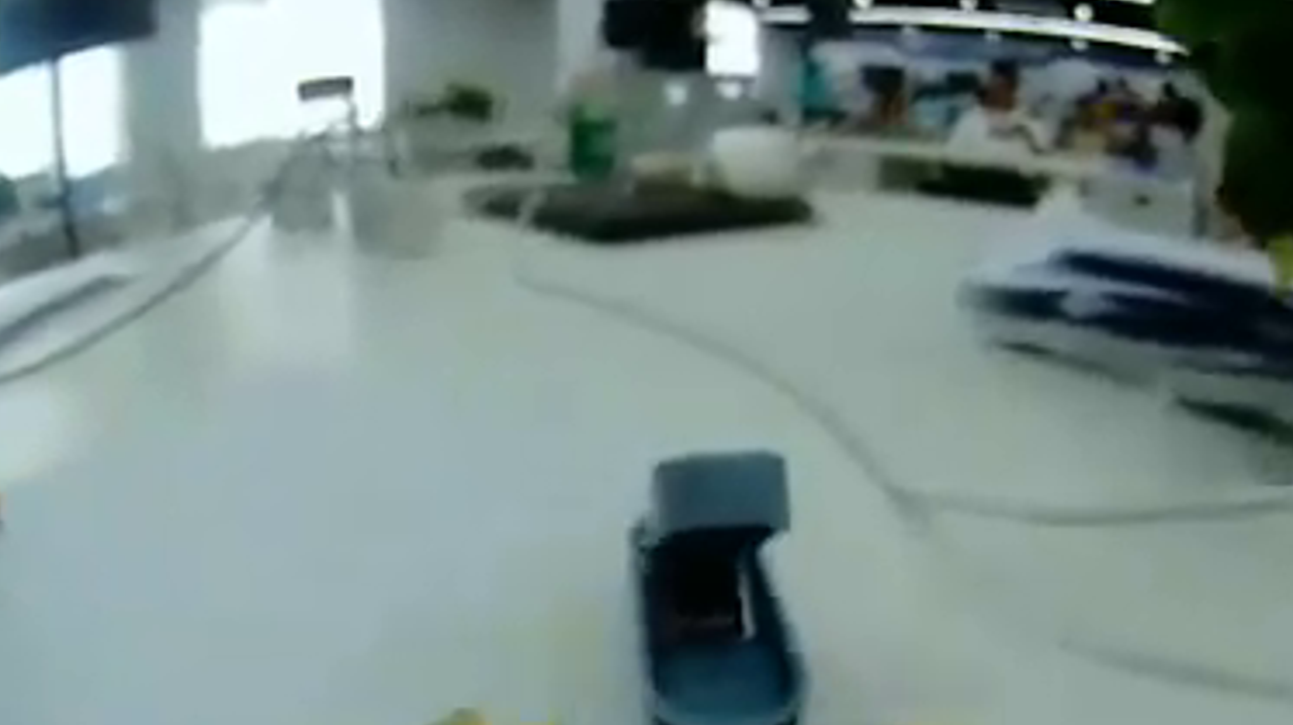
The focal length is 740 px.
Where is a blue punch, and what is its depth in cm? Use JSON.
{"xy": [715, 622], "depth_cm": 13.0}
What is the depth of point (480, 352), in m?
0.336
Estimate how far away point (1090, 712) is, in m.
0.128
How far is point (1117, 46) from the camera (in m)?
4.466
